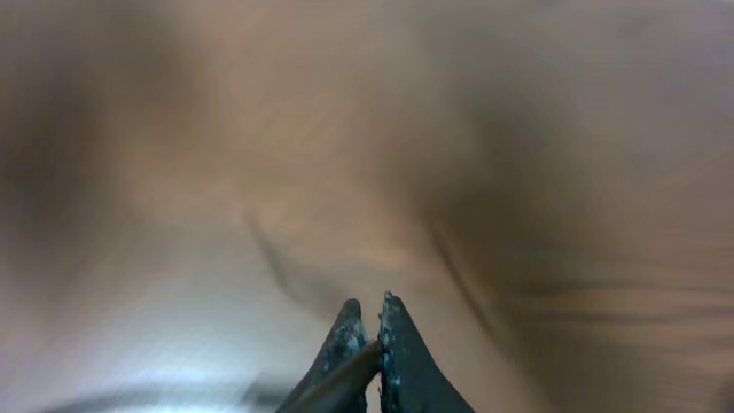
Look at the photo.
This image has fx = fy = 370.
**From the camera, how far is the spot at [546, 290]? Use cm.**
27.2 cm

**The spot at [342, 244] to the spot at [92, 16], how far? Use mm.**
265 mm

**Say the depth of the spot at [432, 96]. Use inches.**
11.8 in

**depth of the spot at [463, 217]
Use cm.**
27.9 cm

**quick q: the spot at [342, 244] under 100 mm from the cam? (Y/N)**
N

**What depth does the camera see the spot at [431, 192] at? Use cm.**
28.1 cm

